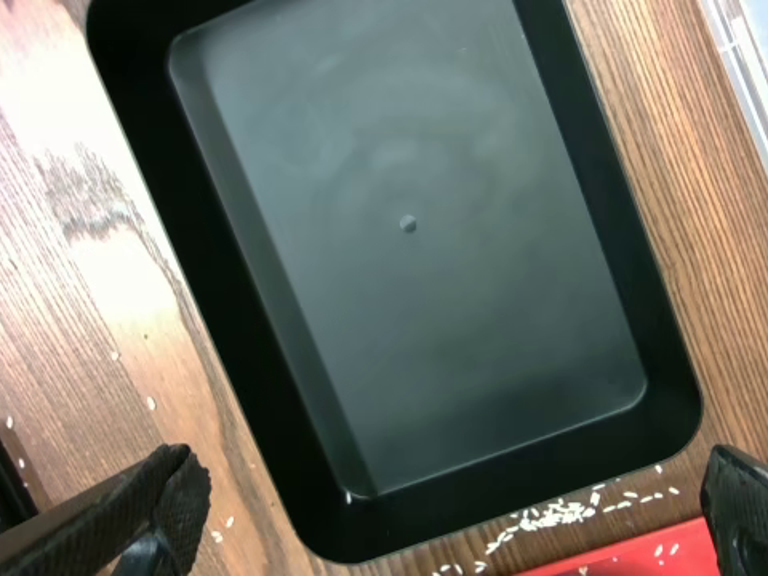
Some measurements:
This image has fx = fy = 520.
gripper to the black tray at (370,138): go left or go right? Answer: From what I can see, left.
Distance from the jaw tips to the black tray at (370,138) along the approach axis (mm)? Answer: 186 mm ahead.
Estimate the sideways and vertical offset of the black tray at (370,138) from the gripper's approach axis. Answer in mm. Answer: Shift 40 mm to the left and 27 mm up.
